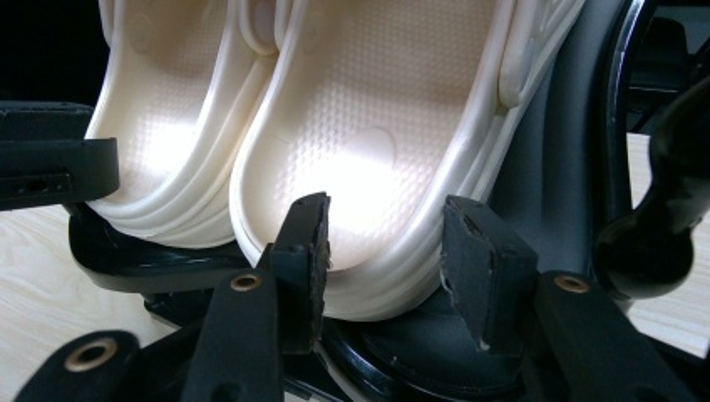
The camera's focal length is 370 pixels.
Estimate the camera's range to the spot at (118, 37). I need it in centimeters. Approximately 16.8 cm.
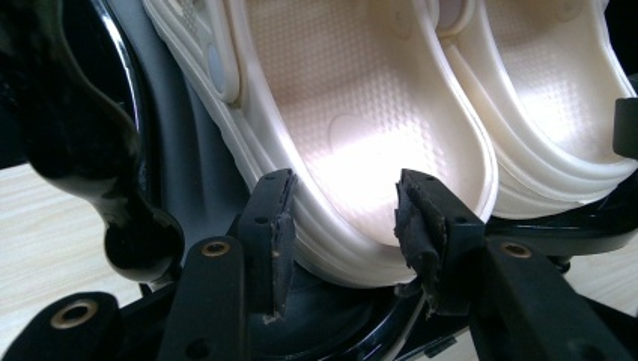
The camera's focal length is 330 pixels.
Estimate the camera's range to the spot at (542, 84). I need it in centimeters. Approximately 16.6 cm.
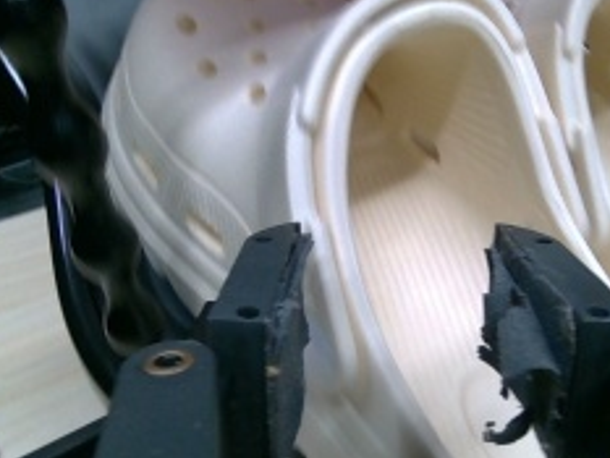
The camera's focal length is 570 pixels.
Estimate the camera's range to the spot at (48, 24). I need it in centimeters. Approximately 11.4 cm.
